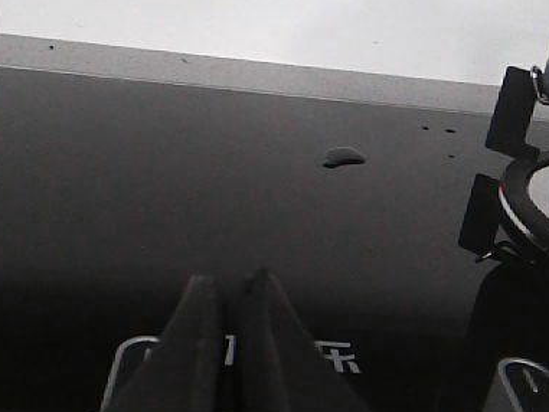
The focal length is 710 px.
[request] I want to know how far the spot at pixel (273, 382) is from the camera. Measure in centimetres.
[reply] 8.5 cm
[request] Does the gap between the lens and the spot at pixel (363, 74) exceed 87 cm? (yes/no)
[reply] no
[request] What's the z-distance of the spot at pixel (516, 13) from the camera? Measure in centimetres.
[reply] 57.5 cm
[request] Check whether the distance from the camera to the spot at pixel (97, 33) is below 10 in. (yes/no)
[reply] no
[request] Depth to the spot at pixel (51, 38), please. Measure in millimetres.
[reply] 528 mm
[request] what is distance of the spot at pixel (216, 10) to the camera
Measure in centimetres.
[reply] 53.7 cm
